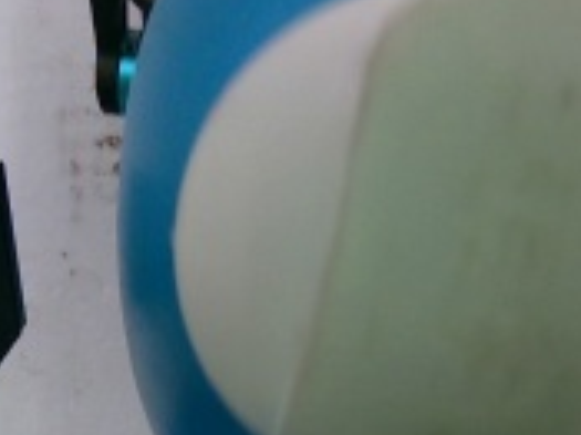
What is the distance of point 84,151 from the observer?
0.302 m

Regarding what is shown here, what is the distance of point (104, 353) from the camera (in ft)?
1.010

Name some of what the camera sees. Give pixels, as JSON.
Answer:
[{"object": "cap", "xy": [439, 237]}]

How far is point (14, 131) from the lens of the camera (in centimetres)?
30.0

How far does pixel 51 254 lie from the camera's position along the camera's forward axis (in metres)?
0.304
